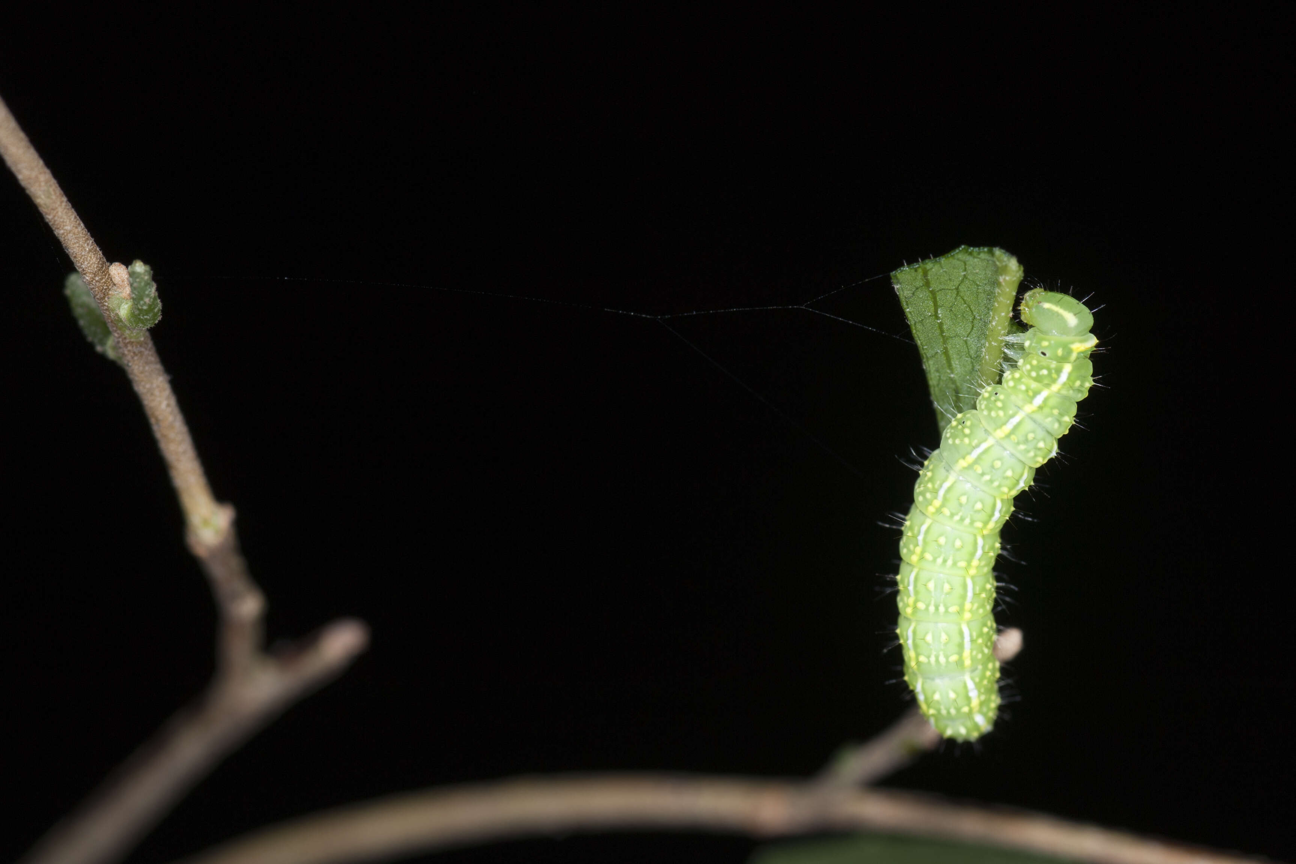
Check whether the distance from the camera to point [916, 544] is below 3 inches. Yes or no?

No.

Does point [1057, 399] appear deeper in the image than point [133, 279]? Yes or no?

Yes.

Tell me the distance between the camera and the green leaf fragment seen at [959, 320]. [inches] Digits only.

3.5

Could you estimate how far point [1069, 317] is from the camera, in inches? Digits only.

3.8

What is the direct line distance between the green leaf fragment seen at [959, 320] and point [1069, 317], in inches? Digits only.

0.4

